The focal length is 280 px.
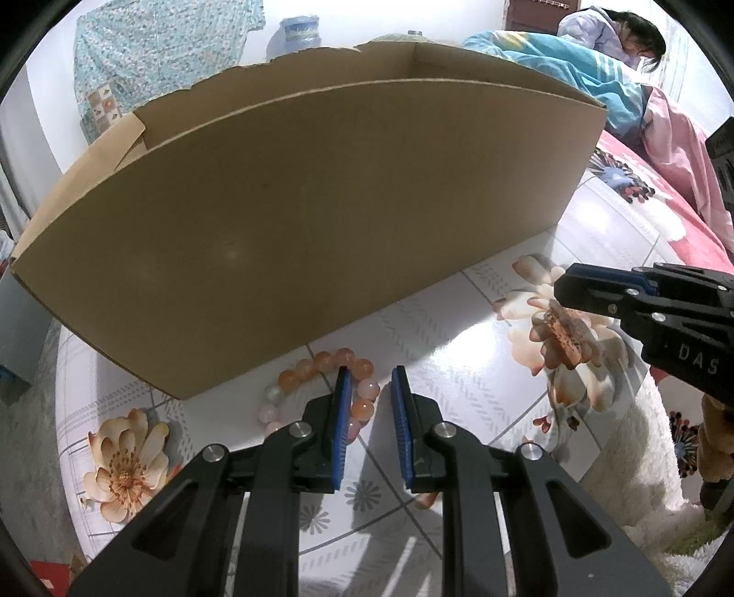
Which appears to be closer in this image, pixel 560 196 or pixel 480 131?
pixel 480 131

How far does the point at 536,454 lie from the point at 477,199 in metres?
0.102

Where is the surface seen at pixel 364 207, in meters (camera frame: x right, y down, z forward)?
(-0.001, -0.033, 0.085)

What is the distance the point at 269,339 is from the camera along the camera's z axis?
0.120 metres

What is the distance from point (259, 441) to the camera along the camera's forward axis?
0.115m

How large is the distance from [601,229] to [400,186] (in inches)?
8.87

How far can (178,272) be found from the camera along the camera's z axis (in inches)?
2.69

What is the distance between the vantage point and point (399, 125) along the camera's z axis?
0.064 m

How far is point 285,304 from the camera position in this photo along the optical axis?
0.106 m

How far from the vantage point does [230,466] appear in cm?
6.3

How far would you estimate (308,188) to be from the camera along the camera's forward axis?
0.229ft

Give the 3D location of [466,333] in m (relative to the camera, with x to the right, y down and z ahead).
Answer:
(0.052, 0.012, 0.142)

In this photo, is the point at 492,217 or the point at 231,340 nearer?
the point at 231,340

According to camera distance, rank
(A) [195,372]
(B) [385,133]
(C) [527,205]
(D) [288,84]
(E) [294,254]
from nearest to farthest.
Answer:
1. (B) [385,133]
2. (E) [294,254]
3. (A) [195,372]
4. (C) [527,205]
5. (D) [288,84]

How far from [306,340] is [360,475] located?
6.9cm

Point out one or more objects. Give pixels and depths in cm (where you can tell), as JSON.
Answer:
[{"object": "white fluffy rug", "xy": [642, 459]}, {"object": "cardboard box", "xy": [320, 220], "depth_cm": 8.2}, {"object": "person", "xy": [632, 41]}]

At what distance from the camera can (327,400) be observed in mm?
94

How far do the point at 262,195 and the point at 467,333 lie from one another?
4.69 inches
